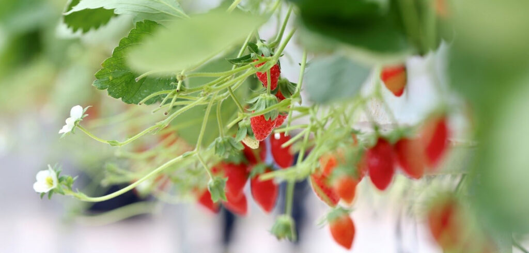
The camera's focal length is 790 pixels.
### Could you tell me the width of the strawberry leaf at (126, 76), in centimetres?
6.3 cm

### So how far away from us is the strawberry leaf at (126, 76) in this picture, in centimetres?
61.4 cm

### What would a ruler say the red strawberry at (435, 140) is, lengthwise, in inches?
1.5 in

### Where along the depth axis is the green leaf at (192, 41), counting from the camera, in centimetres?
41.1 cm

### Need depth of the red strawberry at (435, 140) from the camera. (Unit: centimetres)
57.5 cm

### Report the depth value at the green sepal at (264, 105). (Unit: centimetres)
61.0 cm

